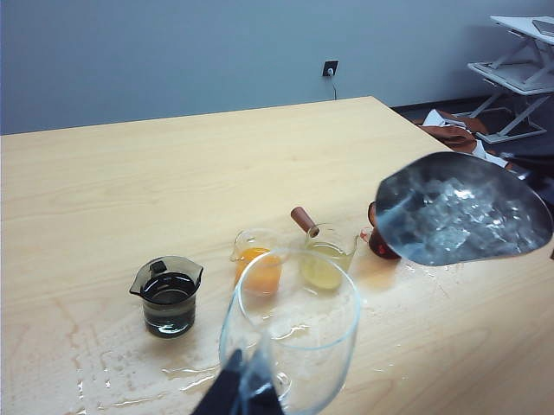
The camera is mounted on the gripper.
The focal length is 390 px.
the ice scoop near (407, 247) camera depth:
12.0 inches.
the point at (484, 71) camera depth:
108.1 inches.
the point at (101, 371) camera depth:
14.0 inches.
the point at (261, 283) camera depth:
17.0 inches.
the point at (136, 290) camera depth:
14.3 inches.
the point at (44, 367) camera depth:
13.8 inches.
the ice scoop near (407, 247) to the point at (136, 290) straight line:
9.5 inches.
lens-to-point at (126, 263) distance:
17.9 inches.
